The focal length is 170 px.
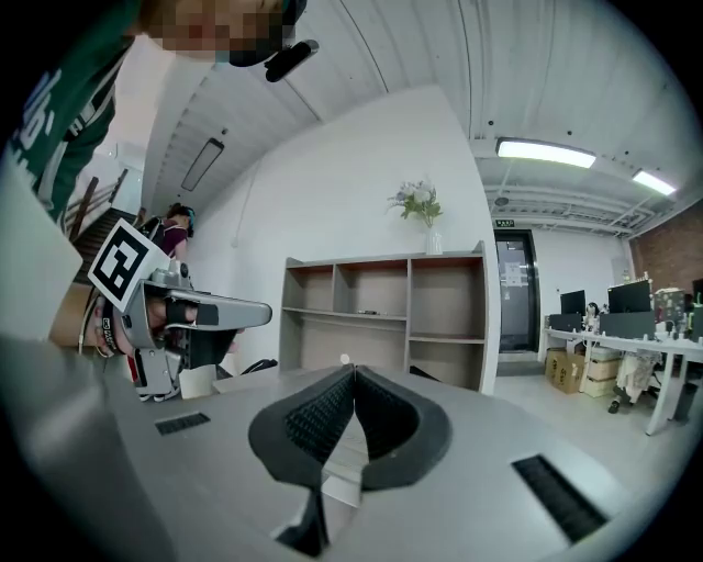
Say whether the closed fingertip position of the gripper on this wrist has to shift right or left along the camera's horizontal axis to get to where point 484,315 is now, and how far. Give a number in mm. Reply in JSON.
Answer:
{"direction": "right", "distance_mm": 433}

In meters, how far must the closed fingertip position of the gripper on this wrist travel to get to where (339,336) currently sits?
0.744

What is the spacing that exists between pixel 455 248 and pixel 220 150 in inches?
91.68

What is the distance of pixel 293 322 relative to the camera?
894 mm

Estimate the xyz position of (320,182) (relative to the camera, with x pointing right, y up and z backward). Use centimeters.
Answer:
(-24.5, 70.2, -106.4)

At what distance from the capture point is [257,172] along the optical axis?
1607mm

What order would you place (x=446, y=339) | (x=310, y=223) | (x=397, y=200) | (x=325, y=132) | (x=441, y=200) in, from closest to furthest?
(x=446, y=339), (x=397, y=200), (x=441, y=200), (x=310, y=223), (x=325, y=132)

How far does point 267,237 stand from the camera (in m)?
1.226

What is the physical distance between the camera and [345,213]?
0.919m

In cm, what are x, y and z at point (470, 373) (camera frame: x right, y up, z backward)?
(46.2, -36.8, -53.5)

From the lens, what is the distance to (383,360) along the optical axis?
0.699 metres

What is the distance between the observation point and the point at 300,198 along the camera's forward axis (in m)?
1.127

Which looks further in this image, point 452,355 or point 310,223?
point 310,223

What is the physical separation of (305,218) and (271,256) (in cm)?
38.5

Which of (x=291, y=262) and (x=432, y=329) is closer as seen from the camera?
(x=432, y=329)

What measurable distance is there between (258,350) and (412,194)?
4.511 feet

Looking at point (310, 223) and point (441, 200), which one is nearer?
point (441, 200)

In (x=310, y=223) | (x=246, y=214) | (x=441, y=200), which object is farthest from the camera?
(x=246, y=214)

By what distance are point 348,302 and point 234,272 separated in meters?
1.289

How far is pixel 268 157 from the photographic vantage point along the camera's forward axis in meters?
1.578

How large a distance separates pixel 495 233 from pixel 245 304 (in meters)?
4.167

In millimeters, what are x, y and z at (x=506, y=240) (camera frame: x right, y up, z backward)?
(3159, 849, -2695)

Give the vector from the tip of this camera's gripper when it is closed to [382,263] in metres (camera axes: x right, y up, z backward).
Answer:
(0.123, 0.127, -0.575)

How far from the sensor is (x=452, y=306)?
61.4cm

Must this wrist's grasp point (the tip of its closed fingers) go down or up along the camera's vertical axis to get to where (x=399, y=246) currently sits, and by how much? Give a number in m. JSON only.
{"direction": "up", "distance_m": 0.218}

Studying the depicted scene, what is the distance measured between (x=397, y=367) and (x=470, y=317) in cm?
37.1

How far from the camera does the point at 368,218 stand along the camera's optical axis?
2.783 ft
